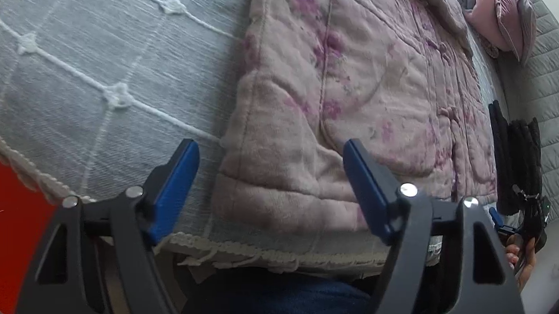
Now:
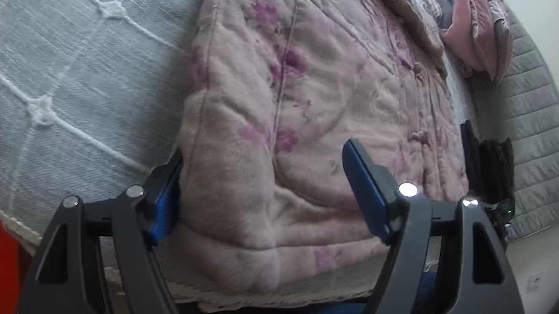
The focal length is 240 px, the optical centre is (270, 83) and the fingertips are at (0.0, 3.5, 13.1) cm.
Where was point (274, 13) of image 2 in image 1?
[313, 3]
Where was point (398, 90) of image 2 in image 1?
[426, 68]
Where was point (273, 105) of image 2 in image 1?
[318, 81]
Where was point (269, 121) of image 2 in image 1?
[313, 94]
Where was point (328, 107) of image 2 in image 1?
[365, 82]
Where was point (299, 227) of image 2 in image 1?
[343, 184]
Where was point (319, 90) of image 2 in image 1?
[356, 67]
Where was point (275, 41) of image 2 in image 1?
[316, 27]
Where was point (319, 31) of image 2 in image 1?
[352, 16]
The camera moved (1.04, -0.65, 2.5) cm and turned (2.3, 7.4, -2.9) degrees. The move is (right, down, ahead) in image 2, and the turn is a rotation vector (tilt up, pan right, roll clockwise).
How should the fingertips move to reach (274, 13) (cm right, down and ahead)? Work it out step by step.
Same point in image 1: (313, 3)
Lens distortion: too large to triangulate
Depth by eye ≈ 15.3 cm
Right of the camera = (x - centre x) · depth / focal length = (274 - 270) · 15.3 / 240 = 0.3 cm
Down from the camera = (y - centre y) · depth / focal length = (13 - 83) · 15.3 / 240 = -4.5 cm
From the fingertips = (right, down, depth) - fingertips = (0.3, -4.5, 15.3) - (0.0, 3.5, 13.1) = (0.3, -8.0, 2.2) cm
Between the fingers? no
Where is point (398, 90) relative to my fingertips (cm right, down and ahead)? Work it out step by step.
Same point in image 1: (426, 68)
Lens distortion: too large to triangulate
Depth by eye ≈ 25.9 cm
Right of the camera ≈ 15.4 cm
Down from the camera ≈ 0.9 cm
From the fingertips = (right, down, depth) - fingertips = (15.4, 0.9, 25.9) - (0.0, 3.5, 13.1) = (15.4, -2.6, 12.8) cm
Between the fingers? no
